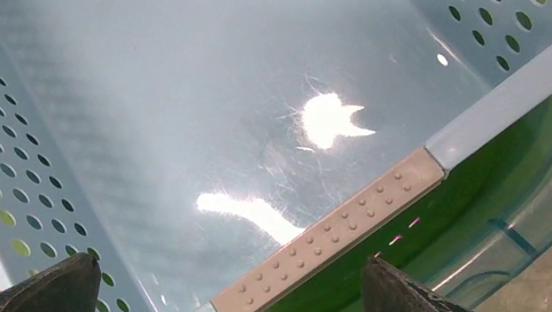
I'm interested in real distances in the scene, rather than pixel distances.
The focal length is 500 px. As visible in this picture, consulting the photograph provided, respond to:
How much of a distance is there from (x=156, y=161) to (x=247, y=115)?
0.054 metres

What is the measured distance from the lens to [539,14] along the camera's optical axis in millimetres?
168

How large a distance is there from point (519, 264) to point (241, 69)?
0.164 m

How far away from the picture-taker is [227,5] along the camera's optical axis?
0.909 ft

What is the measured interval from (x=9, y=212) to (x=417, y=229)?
0.188 m

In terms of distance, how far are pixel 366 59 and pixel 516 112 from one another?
11.5 cm

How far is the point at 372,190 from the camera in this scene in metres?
0.146

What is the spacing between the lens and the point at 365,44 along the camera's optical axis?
25.1 cm

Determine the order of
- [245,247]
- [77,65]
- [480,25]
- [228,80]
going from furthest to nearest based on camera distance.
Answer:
[77,65] > [228,80] > [245,247] > [480,25]

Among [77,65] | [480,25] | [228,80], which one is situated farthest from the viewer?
[77,65]

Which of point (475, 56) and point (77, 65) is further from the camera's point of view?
point (77, 65)

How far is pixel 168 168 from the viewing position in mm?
258

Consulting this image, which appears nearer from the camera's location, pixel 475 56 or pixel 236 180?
pixel 475 56

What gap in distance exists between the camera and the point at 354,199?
0.147m

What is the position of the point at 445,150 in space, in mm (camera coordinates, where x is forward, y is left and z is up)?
(144, -48, 1)

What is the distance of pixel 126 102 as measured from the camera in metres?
0.275

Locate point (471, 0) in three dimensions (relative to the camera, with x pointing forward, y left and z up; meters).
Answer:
(0.202, -0.075, 0.059)

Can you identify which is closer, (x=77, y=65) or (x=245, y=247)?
(x=245, y=247)

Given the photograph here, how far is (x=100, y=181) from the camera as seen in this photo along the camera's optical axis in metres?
0.263

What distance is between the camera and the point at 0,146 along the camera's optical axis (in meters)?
0.226

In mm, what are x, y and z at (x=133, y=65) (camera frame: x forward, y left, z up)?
(281, 80, 50)

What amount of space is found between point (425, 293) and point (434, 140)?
0.051 metres

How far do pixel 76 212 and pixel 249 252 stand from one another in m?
0.090
